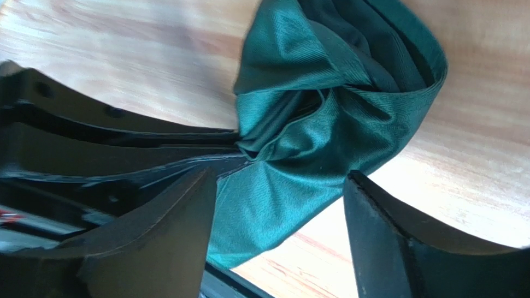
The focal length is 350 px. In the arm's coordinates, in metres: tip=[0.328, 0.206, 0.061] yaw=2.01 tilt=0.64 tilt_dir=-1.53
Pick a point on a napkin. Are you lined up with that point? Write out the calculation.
Napkin: at (328, 102)
Spot straight below the gripper: (312, 140)
Error right in the image ~ 0.007 m
Error up in the image ~ 0.023 m
Image right, in the arm's axes = (cos(yaw), sin(yaw)) = (cos(2.01), sin(2.01)) = (-0.425, 0.905)
Image up, in the arm's axes = (-sin(yaw), cos(yaw)) = (-0.905, -0.425)
Move = error right * image right + error up * image up = 0.007 * (-0.425, 0.905) + 0.023 * (-0.905, -0.425) = (-0.024, -0.003) m
Goal = tip + move = (0.328, 0.206) + (-0.024, -0.003) = (0.304, 0.203) m
Length of the move = sqrt((-0.024)**2 + (-0.003)**2) = 0.024 m
Lined up (within 0.02 m)? 0.024 >= 0.02, so no
